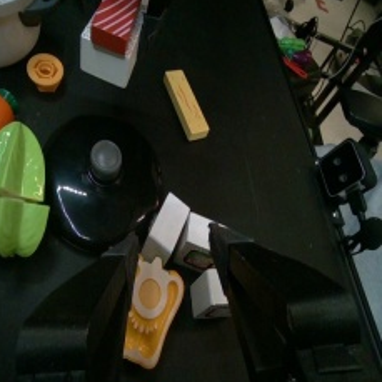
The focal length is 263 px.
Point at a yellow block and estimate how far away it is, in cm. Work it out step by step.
Position in the image: (187, 104)
Opposite edges: (176, 108), (196, 100)
Apparent size = √((196 - 176)² + (108 - 100)²) = 22 px
Physical size ≈ 2.8 cm
Depth = focal length × physical size / apparent size = 263 × 2.8 / 22 = 33.5 cm
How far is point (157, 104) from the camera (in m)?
0.320
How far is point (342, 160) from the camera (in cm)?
32.4
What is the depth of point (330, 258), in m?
0.311
